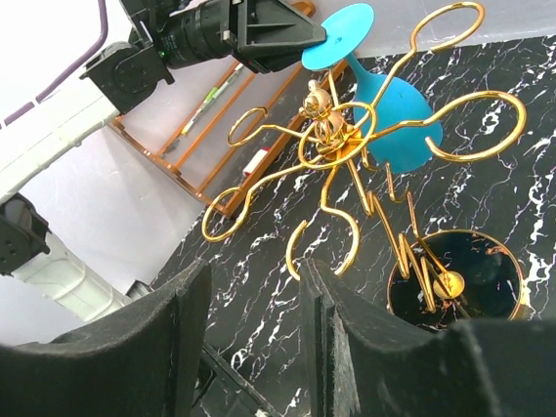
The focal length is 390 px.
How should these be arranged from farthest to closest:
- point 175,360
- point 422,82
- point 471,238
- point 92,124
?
1. point 422,82
2. point 471,238
3. point 92,124
4. point 175,360

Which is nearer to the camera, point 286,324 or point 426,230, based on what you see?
point 426,230

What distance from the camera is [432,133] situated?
16.46 inches

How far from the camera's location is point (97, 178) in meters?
0.830

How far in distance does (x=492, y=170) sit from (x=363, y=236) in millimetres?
203

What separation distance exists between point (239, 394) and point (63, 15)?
0.756m

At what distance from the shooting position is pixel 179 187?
3.104ft

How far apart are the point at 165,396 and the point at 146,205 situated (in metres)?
0.867

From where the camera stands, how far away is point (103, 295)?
0.546m

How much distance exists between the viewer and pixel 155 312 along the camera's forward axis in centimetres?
9.1

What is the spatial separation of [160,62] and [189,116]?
48.9 cm

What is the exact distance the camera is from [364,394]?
0.063 metres

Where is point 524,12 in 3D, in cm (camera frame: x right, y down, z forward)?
(39.3, -31.3, 62.0)

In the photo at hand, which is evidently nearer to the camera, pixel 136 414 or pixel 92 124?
pixel 136 414

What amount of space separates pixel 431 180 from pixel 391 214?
0.257 feet

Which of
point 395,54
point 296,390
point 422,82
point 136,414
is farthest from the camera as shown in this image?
point 395,54

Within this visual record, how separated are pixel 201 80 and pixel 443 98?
1.746 feet

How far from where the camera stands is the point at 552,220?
0.448 m

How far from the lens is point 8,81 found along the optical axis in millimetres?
707

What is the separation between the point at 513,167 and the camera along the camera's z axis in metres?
0.515

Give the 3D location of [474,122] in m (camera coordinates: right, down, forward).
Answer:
(0.304, -0.133, 0.597)

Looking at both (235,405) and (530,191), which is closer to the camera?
(530,191)

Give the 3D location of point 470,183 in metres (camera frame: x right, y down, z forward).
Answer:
(0.271, -0.036, 0.541)
